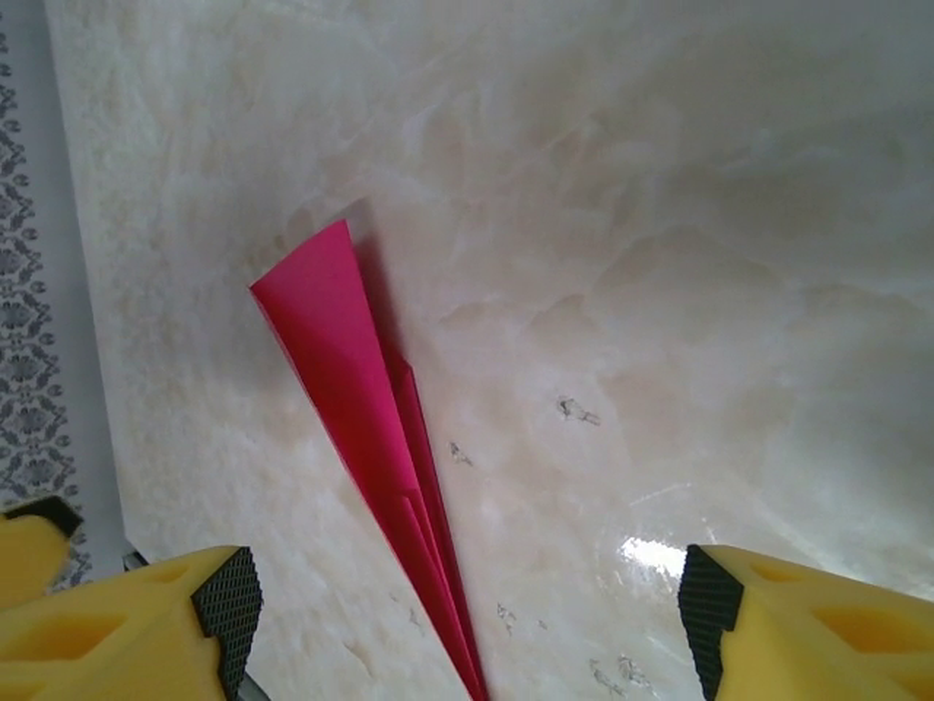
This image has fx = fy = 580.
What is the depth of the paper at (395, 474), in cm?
21.5
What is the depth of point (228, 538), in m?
0.389
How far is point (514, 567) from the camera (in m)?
0.180
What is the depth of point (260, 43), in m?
0.258
